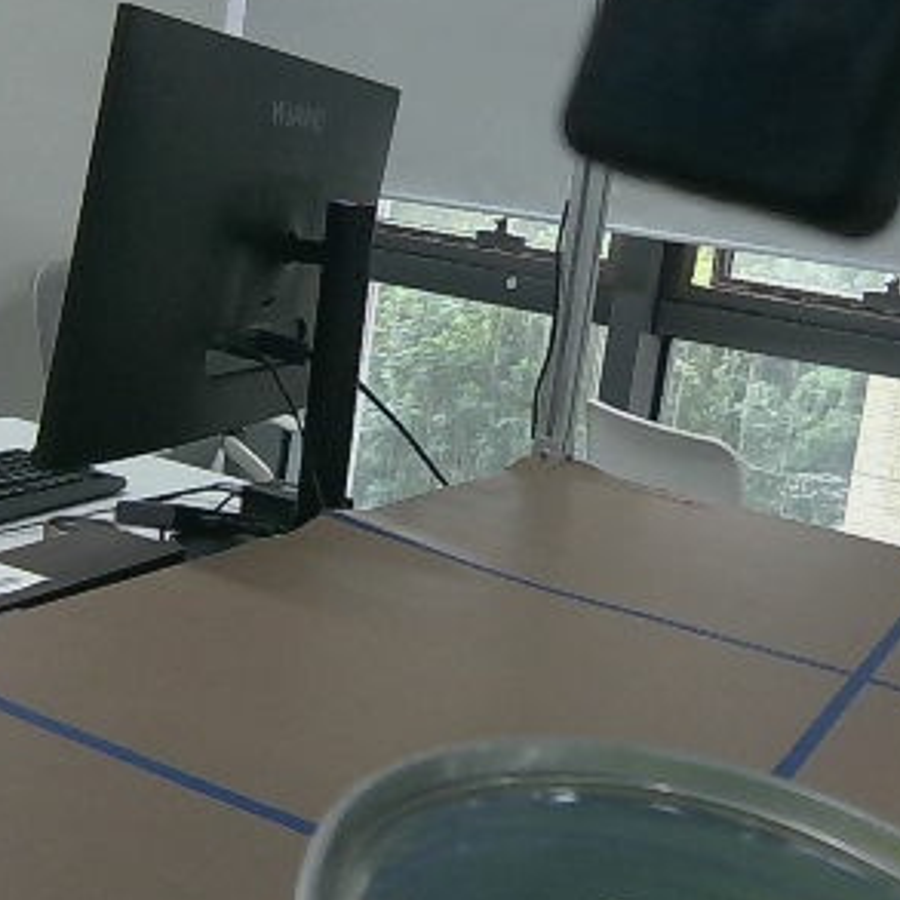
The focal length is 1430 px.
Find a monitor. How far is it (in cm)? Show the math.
Position in the image: (216, 284)
Edge pixels: (194, 441), (269, 49)
Apparent span = √((269 - 194)² + (441 - 49)²) = 399 px
Real span ≈ 31.5 cm
Depth = focal length · real span / apparent span = 1430 · 31.5 / 399 = 112.9 cm
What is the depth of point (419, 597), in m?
0.903
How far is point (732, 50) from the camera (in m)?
0.086
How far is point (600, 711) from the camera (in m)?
0.761
